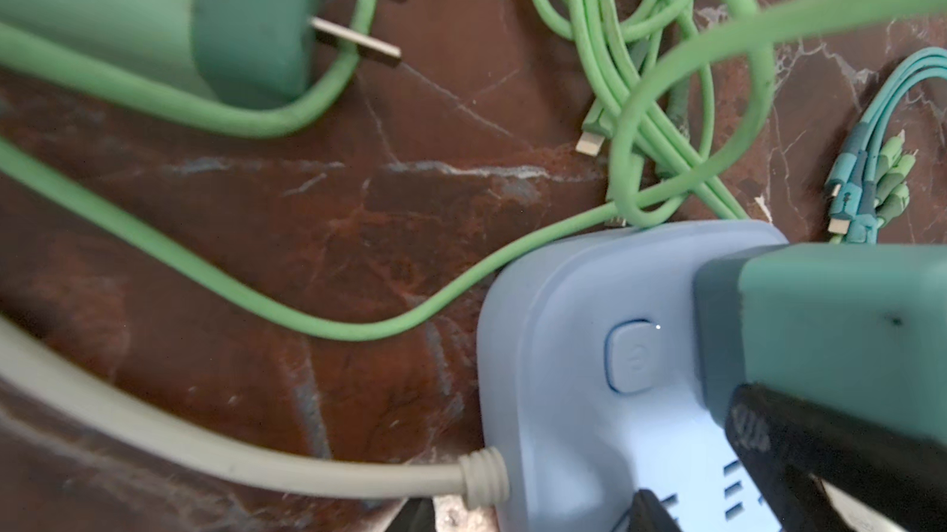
If an outpainting tool extended the scene outward past the teal plug at (863, 338), away from the socket at (552, 362), which border would grow, right or left? Right
Which side of the socket at (552, 362) is the inner side, facing the teal plug at (863, 338), in the image, left or right? Right
